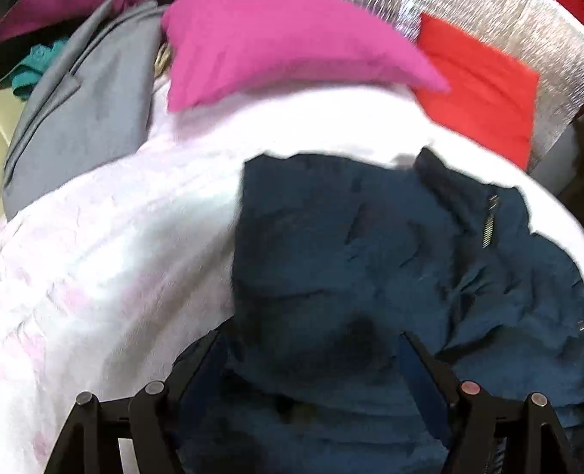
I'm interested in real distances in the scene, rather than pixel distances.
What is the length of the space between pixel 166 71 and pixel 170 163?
19.5 centimetres

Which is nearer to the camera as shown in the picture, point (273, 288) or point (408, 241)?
point (273, 288)

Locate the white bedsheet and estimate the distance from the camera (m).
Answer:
[94,249], 0.207 m

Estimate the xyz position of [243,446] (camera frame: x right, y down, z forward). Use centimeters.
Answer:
(-3.0, 11.6, 11.2)

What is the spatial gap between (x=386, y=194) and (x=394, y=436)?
21.3 centimetres

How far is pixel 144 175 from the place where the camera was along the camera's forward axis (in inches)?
11.28

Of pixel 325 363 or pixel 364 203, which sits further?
pixel 364 203

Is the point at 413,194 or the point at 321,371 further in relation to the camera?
the point at 413,194

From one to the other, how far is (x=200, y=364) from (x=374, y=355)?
0.343ft

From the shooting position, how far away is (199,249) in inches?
8.85

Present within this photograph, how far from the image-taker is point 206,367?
0.281 ft

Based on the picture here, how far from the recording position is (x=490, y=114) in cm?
46.9

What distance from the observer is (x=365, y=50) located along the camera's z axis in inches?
10.05

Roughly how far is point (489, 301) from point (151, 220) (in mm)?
310

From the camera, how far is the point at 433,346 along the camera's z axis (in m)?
0.143

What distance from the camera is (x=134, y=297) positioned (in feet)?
0.616

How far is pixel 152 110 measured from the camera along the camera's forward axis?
0.358 m

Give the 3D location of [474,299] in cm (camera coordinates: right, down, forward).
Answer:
(13.6, 4.4, 16.0)
